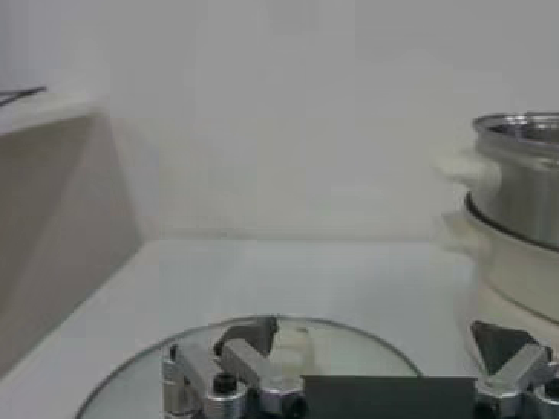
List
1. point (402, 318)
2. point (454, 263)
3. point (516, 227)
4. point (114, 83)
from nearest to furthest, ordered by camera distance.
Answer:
point (516, 227)
point (402, 318)
point (454, 263)
point (114, 83)

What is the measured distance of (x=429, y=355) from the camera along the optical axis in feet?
1.576

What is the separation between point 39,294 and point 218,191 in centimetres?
35.6

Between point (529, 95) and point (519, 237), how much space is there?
406 millimetres

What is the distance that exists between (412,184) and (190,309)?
361 millimetres

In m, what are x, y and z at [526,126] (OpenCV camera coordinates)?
(0.261, -0.089, 0.501)

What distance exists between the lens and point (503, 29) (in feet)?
2.131

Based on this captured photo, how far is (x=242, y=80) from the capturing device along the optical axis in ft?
2.426

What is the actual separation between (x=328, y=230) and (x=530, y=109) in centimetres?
34.8

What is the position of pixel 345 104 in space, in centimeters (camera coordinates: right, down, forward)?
(9.7, -15.1, 72.2)

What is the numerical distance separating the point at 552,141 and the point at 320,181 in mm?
345

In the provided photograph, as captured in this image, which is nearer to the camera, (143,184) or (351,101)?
(351,101)

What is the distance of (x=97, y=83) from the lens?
0.781m

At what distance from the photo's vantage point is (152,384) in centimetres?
48.6

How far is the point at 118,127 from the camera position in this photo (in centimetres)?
79.5

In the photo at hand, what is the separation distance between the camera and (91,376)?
1.669ft

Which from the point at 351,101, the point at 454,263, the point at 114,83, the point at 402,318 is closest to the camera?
the point at 402,318

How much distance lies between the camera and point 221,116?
761 millimetres

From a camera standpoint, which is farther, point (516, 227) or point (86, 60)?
point (86, 60)

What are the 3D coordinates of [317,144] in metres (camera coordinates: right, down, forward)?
(0.059, -0.096, 0.746)

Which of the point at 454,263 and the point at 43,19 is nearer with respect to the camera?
the point at 454,263

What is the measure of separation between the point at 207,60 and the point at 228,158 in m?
0.143

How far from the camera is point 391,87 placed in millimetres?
702
